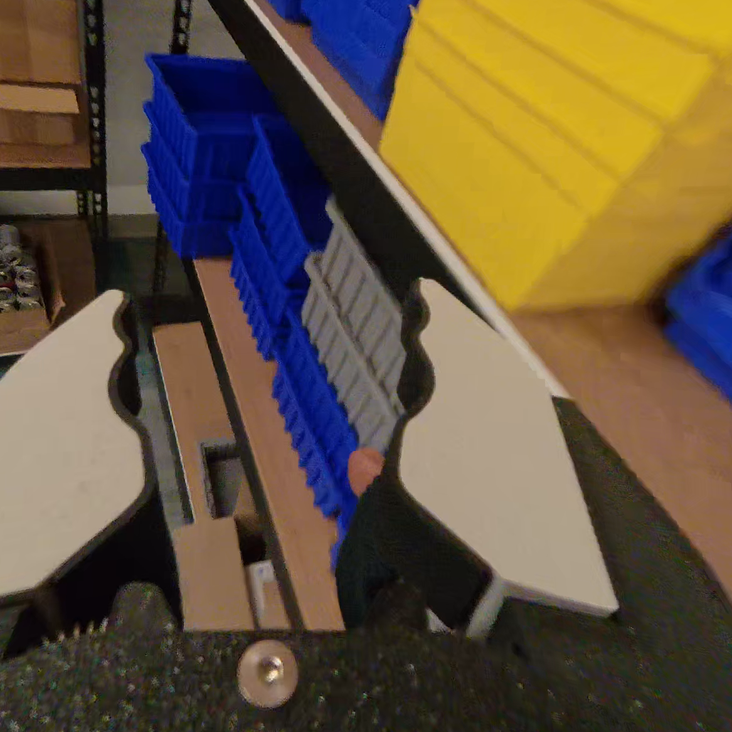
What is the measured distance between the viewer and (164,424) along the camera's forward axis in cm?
144.3

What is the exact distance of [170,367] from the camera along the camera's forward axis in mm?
1460

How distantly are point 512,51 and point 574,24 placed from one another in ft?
0.125

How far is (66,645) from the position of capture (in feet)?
0.163

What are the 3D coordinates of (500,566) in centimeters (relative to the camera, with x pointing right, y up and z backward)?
(1.5, -2.4, -6.9)

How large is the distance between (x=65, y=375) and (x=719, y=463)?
33.4 centimetres

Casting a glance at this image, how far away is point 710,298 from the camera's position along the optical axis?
33.6cm

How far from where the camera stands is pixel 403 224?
0.392m

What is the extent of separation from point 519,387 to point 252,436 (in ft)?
2.423

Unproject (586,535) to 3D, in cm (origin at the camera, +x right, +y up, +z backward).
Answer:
(2.7, -2.2, -7.5)

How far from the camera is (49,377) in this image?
3.33 inches

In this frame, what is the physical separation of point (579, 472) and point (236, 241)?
2.936ft

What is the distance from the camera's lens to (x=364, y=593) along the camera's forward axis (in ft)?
0.383

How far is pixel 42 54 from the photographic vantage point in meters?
0.808

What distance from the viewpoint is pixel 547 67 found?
0.903 feet

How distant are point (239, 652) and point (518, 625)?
0.105ft

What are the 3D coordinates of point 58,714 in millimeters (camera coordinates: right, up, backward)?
(-29, -32, -45)
